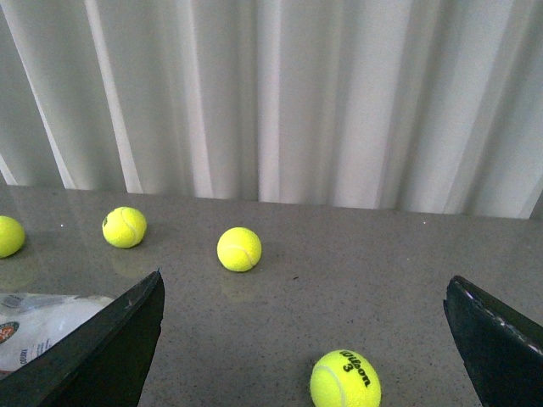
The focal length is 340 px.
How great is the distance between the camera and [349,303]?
48.2 cm

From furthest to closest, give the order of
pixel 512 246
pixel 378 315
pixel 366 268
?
pixel 512 246, pixel 366 268, pixel 378 315

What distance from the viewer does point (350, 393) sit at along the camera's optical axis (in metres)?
0.303

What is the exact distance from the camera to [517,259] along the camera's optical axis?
583 mm

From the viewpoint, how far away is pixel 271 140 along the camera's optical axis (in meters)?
0.662

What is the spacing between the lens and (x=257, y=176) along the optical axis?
0.733m

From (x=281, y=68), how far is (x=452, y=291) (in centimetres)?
55.3

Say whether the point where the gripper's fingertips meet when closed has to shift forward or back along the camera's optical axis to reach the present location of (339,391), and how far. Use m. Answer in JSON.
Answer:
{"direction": "forward", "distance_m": 0.206}

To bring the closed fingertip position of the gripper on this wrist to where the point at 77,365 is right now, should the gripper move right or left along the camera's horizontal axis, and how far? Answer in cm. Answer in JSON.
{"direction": "left", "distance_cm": 4.5}

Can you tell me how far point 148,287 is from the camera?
0.295ft

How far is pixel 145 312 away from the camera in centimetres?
8.7

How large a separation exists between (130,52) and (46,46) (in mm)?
151

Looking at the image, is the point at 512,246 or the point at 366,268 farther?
the point at 512,246

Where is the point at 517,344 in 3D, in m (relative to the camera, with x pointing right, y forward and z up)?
(0.054, 0.073, -0.030)

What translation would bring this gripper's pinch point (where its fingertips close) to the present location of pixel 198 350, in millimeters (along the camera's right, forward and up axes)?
(-96, 308, -151)

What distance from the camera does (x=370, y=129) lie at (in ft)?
2.098

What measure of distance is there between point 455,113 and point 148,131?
0.594 metres

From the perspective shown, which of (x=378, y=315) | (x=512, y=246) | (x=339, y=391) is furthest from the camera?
(x=512, y=246)

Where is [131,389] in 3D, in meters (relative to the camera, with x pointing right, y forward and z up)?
(-0.035, 0.083, -0.045)

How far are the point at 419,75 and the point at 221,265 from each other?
48.9 cm

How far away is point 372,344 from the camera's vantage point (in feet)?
1.381

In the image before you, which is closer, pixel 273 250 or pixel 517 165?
pixel 273 250

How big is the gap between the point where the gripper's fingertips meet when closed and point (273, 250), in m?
0.488

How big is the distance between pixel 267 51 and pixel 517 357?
1.956 feet

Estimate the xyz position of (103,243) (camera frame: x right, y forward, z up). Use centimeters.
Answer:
(-29.4, 58.9, -6.4)

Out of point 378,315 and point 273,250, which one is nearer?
point 378,315

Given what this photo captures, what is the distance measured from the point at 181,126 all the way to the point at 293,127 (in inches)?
9.18
